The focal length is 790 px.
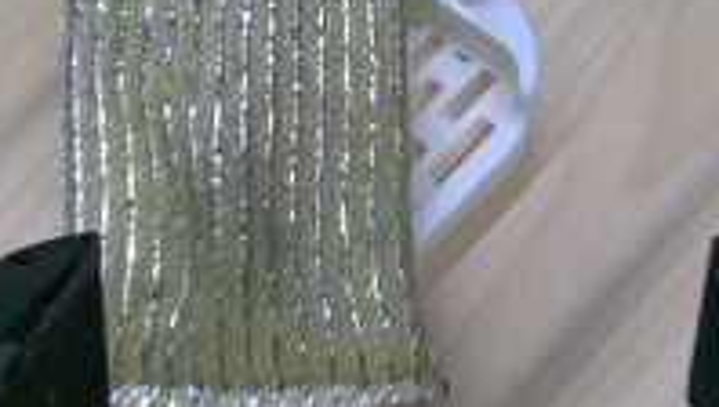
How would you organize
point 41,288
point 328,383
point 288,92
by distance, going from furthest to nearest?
1. point 288,92
2. point 328,383
3. point 41,288

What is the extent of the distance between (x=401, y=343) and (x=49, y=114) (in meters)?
0.136

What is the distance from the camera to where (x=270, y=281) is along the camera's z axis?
0.610 feet

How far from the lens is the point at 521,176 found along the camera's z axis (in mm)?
217

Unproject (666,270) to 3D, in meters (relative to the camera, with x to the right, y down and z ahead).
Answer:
(0.078, 0.017, 0.204)

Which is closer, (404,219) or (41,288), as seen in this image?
(41,288)

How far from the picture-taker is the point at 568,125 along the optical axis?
8.69 inches

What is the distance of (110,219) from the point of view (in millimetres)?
195

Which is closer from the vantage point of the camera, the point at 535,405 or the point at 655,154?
the point at 535,405

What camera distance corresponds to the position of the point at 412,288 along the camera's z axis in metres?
0.186

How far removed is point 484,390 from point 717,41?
0.118 metres

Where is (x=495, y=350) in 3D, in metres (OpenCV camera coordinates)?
(0.034, 0.038, 0.201)

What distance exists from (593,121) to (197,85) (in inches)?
4.23

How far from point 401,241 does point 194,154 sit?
5.6 cm

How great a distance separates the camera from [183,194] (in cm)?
19.3

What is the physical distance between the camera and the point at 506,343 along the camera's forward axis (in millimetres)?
201

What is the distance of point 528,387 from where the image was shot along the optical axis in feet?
0.646

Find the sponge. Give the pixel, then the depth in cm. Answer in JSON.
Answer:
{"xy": [245, 147], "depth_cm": 19.4}
